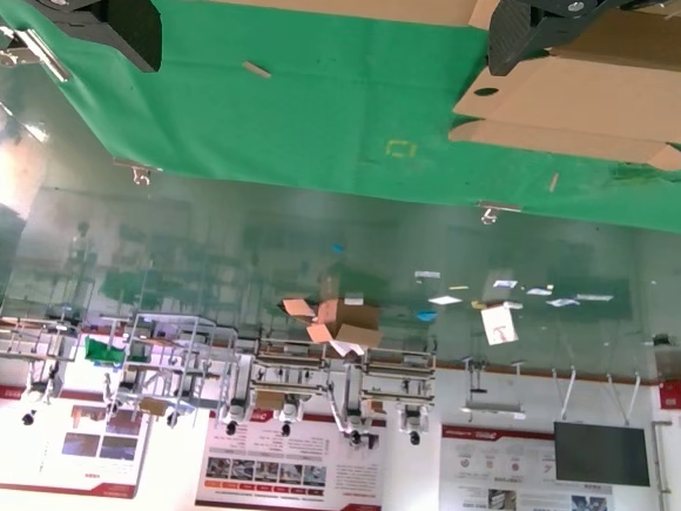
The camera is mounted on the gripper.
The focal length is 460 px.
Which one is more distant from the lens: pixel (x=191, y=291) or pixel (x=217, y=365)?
Comparing pixel (x=191, y=291) with pixel (x=217, y=365), the object at greater depth is pixel (x=217, y=365).
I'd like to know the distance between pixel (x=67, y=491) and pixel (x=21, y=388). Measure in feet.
The segment joining pixel (x=67, y=491) and pixel (x=21, y=388) has a length of 4.2 ft.
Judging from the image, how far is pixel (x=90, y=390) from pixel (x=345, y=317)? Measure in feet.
From pixel (x=90, y=390) to pixel (x=345, y=317) it is 11.2 ft.
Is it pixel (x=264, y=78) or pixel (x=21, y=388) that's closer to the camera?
Looking at pixel (x=264, y=78) and pixel (x=21, y=388), the camera sits closer to pixel (x=264, y=78).
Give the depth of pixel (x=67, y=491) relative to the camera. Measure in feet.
Pixel (x=67, y=491) is at a depth of 16.7 ft.
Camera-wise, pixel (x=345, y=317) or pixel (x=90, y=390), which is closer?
Between pixel (x=90, y=390) and pixel (x=345, y=317), the nearer to the camera turns out to be pixel (x=345, y=317).
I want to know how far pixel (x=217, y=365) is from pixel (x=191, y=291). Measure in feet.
The actual distance between pixel (x=217, y=365) and pixel (x=191, y=291) is close to 4.9 ft.
